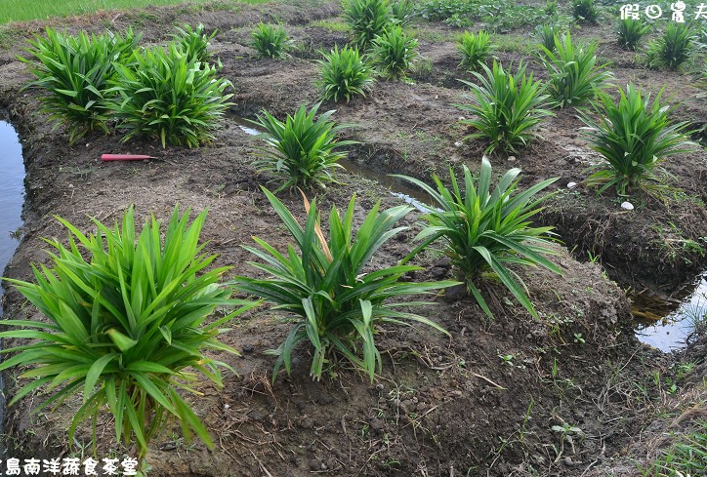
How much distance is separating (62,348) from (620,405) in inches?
114

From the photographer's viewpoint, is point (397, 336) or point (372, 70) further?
point (372, 70)

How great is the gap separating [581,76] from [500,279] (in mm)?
3820

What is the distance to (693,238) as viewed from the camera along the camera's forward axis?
4.53 m

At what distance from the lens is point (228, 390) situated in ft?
8.97

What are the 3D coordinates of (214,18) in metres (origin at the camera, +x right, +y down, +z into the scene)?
(-2.86, -4.53, 11.62)

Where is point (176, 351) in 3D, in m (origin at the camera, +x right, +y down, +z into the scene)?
(-0.73, 0.47, 2.30)

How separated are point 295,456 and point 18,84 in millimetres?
7379

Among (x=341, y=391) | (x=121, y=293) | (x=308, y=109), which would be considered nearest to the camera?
(x=121, y=293)

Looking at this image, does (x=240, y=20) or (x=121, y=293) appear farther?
(x=240, y=20)

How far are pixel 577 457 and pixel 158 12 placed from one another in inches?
439

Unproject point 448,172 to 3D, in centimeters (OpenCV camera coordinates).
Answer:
(92, -64, 552)

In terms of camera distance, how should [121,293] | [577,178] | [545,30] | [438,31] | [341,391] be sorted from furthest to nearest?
[438,31] > [545,30] > [577,178] > [341,391] > [121,293]

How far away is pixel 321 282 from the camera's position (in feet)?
9.14

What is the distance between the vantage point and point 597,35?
1004 cm

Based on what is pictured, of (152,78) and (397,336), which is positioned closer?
(397,336)

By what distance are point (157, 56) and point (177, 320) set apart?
155 inches

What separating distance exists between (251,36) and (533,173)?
6.37 metres

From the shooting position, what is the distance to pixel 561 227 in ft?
15.5

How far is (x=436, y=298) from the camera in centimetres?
344

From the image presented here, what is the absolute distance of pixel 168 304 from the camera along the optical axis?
7.09 feet

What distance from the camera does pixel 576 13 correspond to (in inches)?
434

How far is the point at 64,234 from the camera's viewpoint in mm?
4168
